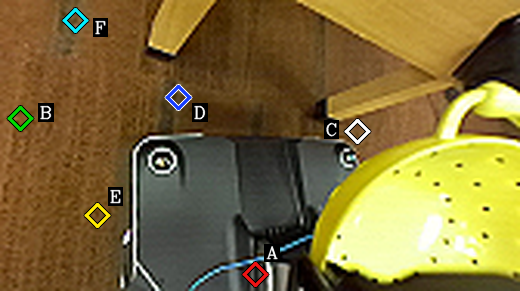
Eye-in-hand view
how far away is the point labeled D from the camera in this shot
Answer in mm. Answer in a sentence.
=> The distance from the camera to the point labeled D comes out to 889 millimetres.
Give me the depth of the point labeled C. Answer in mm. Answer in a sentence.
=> The range from the camera to the point labeled C is 1293 millimetres.
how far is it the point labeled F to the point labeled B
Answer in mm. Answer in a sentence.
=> The straight-line distance between the point labeled F and the point labeled B is 302 millimetres.
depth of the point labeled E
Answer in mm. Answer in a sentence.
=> The camera sees the point labeled E at a depth of 753 millimetres.
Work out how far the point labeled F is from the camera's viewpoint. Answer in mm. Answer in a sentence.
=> The range from the camera to the point labeled F is 770 millimetres.
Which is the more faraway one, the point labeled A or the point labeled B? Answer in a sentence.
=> Comparing the point labeled A with the point labeled B, the object at greater depth is the point labeled B.
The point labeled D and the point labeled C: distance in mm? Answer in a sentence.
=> The 3D distance between the point labeled D and the point labeled C comes to 820 millimetres.
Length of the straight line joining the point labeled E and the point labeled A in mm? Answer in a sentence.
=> The distance from the point labeled E to the point labeled A is 470 millimetres.
